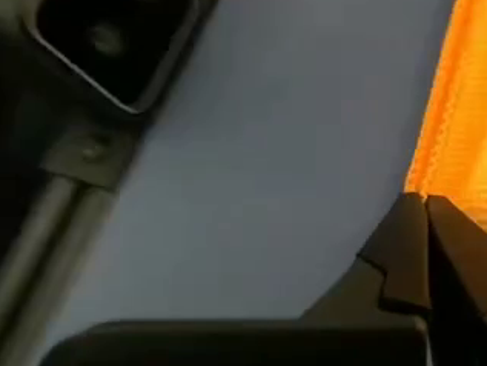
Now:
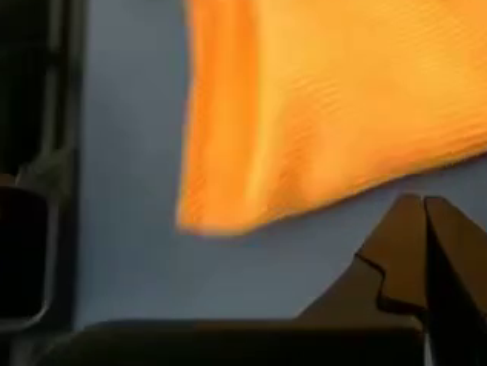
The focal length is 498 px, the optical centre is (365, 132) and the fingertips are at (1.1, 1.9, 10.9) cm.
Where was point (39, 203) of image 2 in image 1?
[179, 4]
